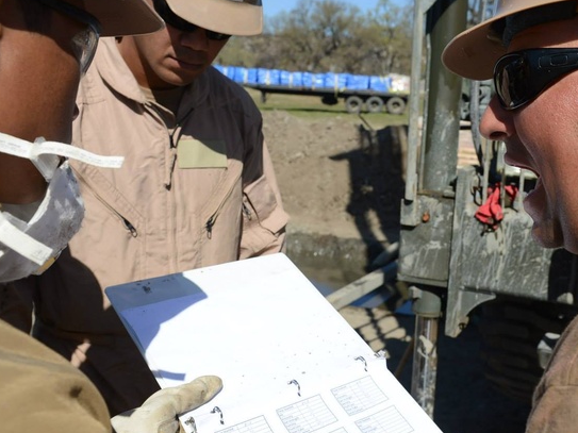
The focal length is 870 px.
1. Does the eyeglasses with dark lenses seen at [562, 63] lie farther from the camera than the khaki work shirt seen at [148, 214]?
no
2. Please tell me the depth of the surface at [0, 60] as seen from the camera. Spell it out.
sixty-three centimetres
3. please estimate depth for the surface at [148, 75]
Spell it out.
one hundred eleven centimetres
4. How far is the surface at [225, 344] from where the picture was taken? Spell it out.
ninety centimetres
